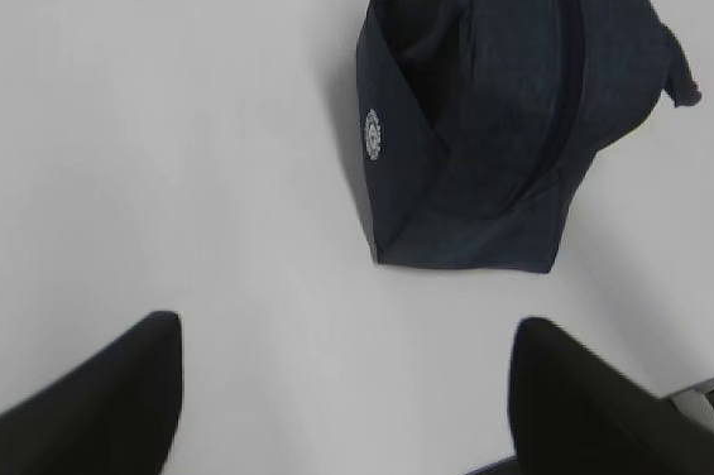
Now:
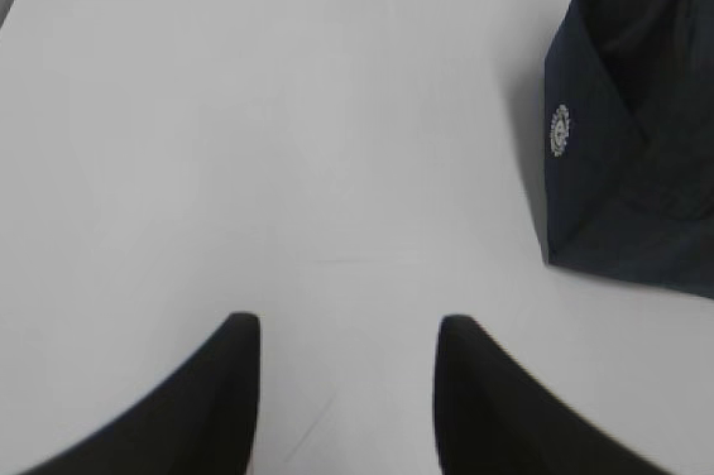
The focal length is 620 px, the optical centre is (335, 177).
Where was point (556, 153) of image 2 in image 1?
[372, 157]
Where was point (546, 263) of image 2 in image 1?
[375, 262]
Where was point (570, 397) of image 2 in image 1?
[408, 391]
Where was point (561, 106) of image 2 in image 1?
[371, 111]
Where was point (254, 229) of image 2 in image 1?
[71, 274]
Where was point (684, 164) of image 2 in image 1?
[480, 172]
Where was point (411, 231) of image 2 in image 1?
[243, 249]
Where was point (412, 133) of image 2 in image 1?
[233, 141]
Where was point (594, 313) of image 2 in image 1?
[422, 304]
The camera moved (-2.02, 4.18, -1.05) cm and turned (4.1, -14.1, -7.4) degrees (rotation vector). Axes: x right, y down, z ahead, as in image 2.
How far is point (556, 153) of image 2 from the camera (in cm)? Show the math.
Same point in image 1: (372, 157)
Lens distortion: small
With the camera's turn undone = (372, 157) rotated by (-4.1, 14.1, 7.4) degrees = (530, 217)
Disparity in y = 217 - 153 = 64 px
Pixels from centre = 217 - 177 = 40 px
Depth = (focal length × move down - pixels from centre × move ahead) / disparity = (620 × 4.18 - 40 × (-1.05)) / 64 = (2591.6 - (-42)) / 64 = 2633.6 / 64 = 41.1 cm
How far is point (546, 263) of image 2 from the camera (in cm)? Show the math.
Same point in image 1: (375, 262)
Lens distortion: small
With the camera's turn undone = (375, 262) rotated by (-4.1, 14.1, 7.4) degrees = (520, 328)
Disparity in y = 328 - 263 = 65 px
Pixels from centre = 328 - 177 = 151 px
Depth = (focal length × move down - pixels from centre × move ahead) / disparity = (620 × 4.18 - 151 × (-1.05)) / 65 = (2591.6 - (-158.55)) / 65 = 2750.15 / 65 = 42.3 cm
